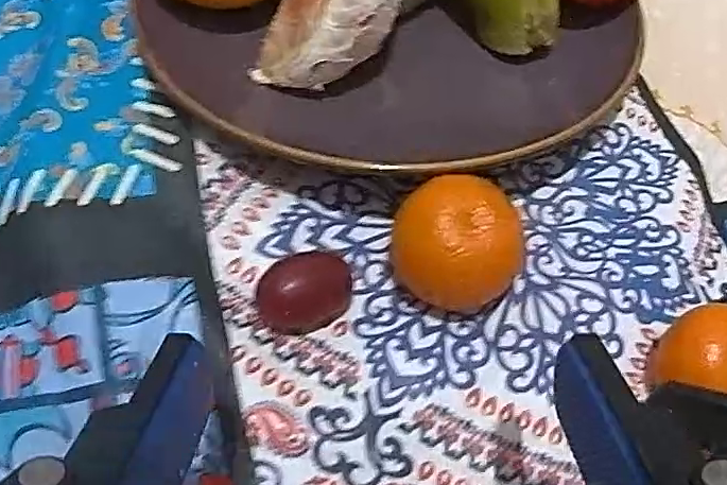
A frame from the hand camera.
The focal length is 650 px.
> The dark round plate at (438, 104) is the target. Which way does the dark red date-like fruit at (304, 291) have to move in the image to reach it, right or left?
Right.
> Would the dark red date-like fruit at (304, 291) be too wide for fingers opened to 1.5 cm? Reply YES or NO.
YES.
> To reach the dark round plate at (438, 104), which vertical direction in the picture must the dark red date-like fruit at (304, 291) travel?
Up.
